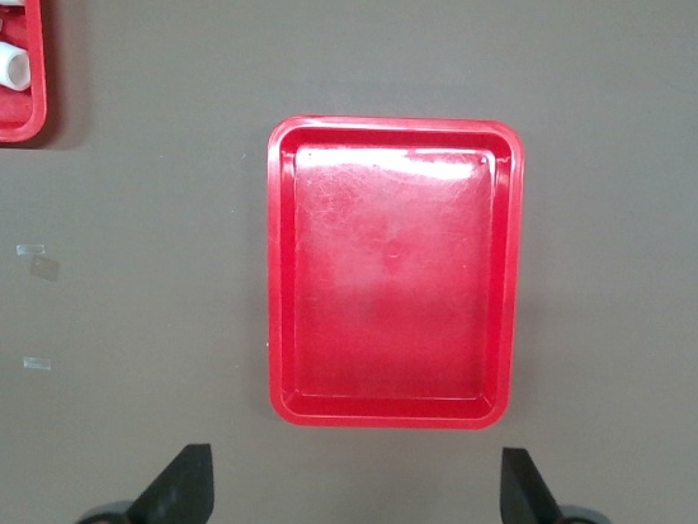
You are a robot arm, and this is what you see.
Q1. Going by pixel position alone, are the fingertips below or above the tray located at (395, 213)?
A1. The fingertips appear below the tray located at (395, 213) in the picture.

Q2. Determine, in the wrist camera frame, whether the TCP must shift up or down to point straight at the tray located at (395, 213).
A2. It's up.

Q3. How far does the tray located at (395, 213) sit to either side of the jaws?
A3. Probably 1.6cm to the right.

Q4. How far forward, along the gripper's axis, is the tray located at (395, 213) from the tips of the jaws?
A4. Approx. 38.9cm.

